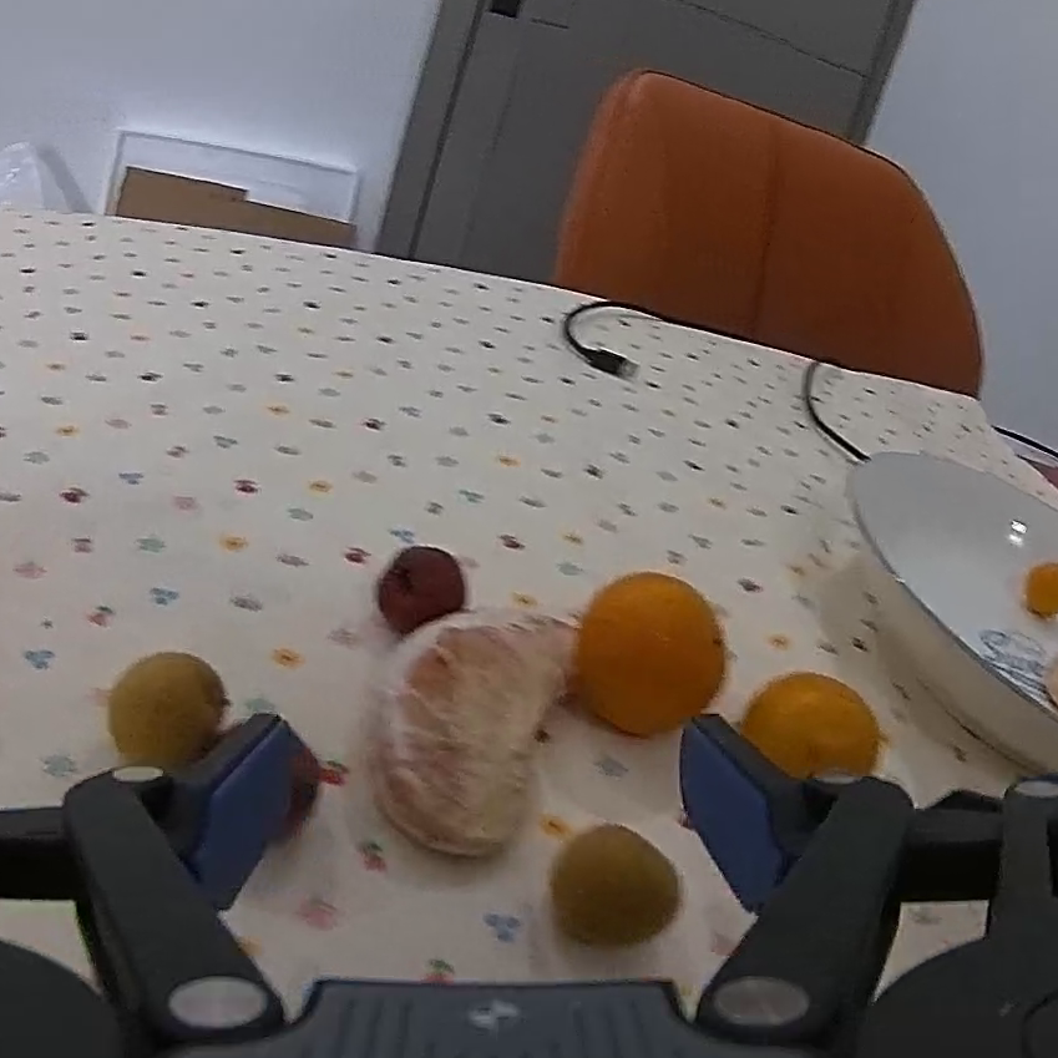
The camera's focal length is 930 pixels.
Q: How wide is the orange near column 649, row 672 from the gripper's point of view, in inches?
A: 1.6 inches
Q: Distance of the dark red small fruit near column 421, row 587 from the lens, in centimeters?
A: 24.9 centimeters
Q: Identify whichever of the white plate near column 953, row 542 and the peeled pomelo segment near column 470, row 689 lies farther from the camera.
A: The white plate
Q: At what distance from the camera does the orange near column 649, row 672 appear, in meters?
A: 0.231 meters
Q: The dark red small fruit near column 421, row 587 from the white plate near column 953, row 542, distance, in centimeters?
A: 26.4 centimeters
